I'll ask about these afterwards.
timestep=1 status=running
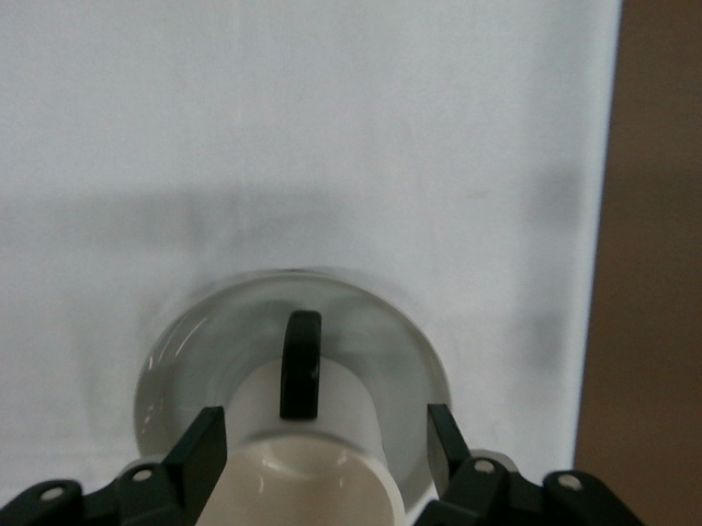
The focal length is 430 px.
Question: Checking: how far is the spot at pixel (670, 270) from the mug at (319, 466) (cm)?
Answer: 22.6 cm.

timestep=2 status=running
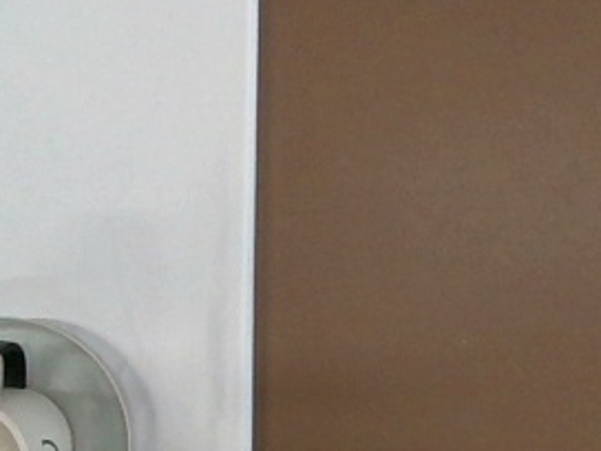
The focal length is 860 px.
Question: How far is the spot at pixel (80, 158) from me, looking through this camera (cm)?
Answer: 66.6 cm.

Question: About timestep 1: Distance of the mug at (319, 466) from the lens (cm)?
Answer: 20.7 cm.

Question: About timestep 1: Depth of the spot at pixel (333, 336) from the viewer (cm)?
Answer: 24.3 cm.

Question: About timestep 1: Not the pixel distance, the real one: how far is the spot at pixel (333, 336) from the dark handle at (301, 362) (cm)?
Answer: 5.8 cm.

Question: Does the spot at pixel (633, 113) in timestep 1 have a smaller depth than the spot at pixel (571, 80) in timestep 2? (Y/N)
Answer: Y.

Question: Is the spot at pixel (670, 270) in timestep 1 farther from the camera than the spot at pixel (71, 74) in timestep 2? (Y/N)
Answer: N.

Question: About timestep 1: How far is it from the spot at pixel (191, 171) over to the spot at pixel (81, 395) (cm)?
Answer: 15.0 cm.

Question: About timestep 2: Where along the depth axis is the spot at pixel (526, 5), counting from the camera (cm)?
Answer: 62.3 cm.

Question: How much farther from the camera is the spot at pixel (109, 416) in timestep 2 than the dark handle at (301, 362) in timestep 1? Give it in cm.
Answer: 46.2 cm.

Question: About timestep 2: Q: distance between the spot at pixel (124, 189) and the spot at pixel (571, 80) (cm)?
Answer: 34.0 cm.

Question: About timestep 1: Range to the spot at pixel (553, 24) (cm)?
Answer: 21.5 cm.

